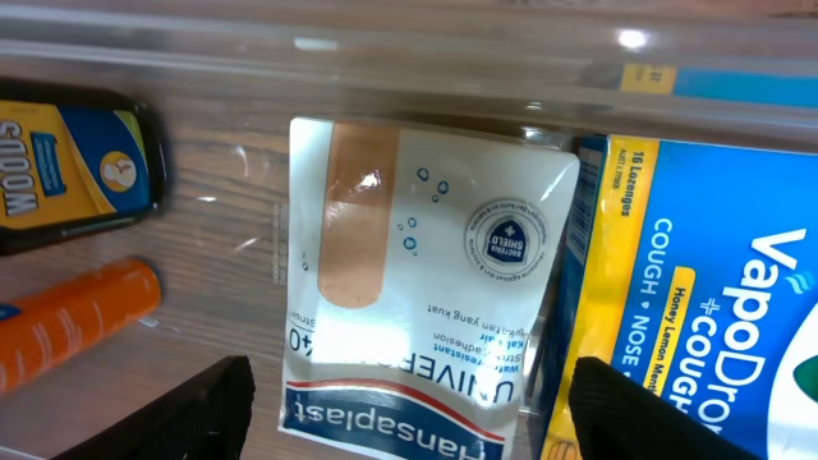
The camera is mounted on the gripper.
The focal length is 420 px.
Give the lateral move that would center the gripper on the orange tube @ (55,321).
left: 122 millimeters
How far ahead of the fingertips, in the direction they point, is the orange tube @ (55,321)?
44 millimeters
